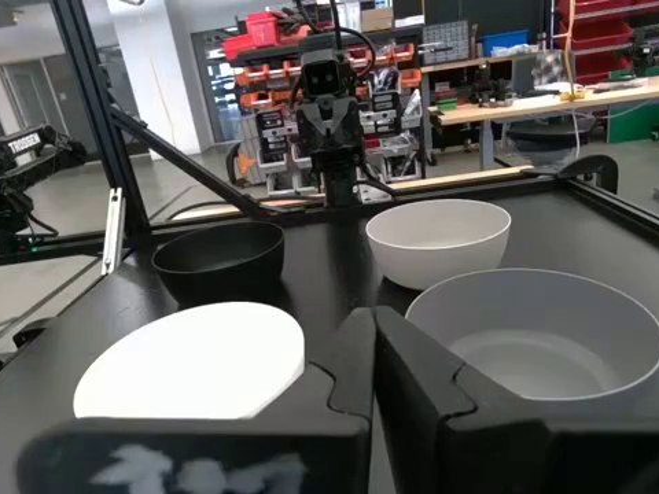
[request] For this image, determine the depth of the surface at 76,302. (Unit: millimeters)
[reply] 581 mm or so.
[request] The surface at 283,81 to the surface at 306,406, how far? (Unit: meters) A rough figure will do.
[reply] About 2.38 m.
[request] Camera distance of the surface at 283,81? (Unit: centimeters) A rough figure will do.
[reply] I'd estimate 227 cm.
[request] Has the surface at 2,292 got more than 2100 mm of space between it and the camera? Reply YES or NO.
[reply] YES
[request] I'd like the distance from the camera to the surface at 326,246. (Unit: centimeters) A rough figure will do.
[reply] 64 cm, roughly.
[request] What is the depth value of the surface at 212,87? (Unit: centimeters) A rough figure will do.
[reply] Estimated at 496 cm.
